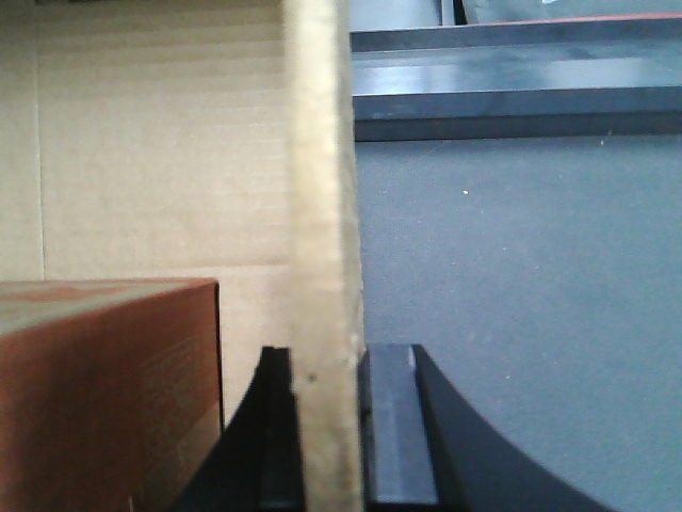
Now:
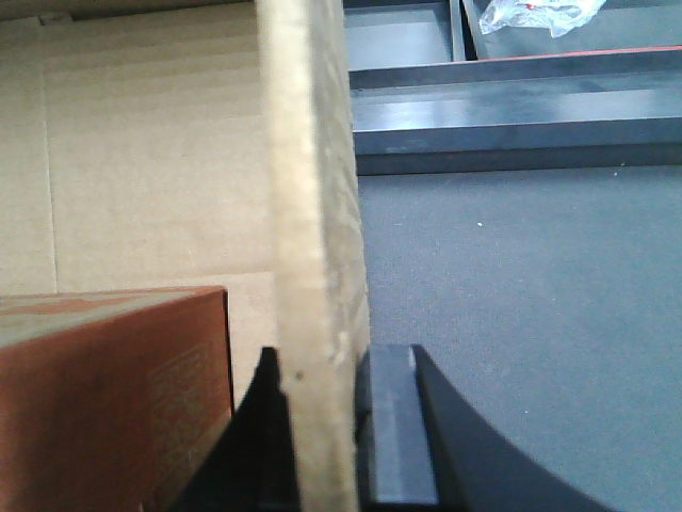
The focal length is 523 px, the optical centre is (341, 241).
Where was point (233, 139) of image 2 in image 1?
[230, 127]
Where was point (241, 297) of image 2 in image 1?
[232, 290]
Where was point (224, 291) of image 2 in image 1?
[216, 284]
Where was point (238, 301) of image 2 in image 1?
[229, 294]
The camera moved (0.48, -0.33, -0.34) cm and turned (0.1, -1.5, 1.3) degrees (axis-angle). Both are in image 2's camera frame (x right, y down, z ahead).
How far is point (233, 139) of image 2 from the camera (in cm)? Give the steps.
Match in image 1: (230, 127)
Lens distortion: small
Without the rotation = (230, 127) rotated by (-0.1, 1.5, -1.3) degrees = (242, 131)
Shift in x = 242 - 233 = 9 px, too small to triangulate
Depth ≈ 26.4 cm
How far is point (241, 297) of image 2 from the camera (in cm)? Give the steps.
Match in image 1: (232, 290)
Lens distortion: small
Without the rotation = (232, 290) rotated by (-0.1, 1.5, -1.3) degrees = (247, 293)
Shift in x = 247 - 241 = 6 px, too small to triangulate
Depth ≈ 26.1 cm
